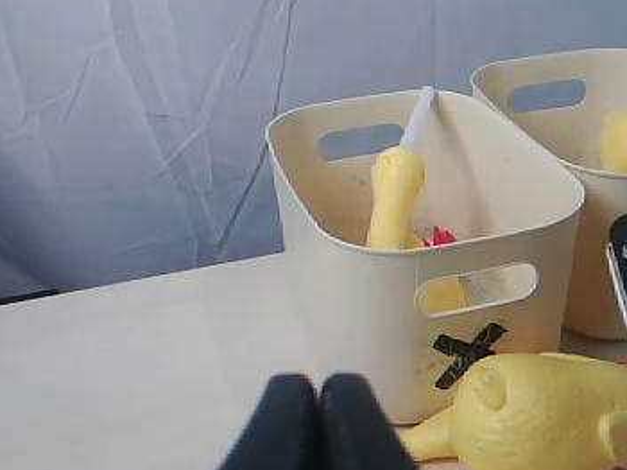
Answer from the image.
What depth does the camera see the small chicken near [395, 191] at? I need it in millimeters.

632 millimeters.

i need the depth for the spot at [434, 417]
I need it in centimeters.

57.0 centimeters.

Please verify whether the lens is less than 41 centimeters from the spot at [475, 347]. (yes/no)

No.

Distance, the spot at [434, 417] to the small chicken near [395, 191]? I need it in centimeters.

16.1 centimeters.

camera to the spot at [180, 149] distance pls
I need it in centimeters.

88.7 centimeters.

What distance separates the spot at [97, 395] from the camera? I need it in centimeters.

63.7 centimeters.

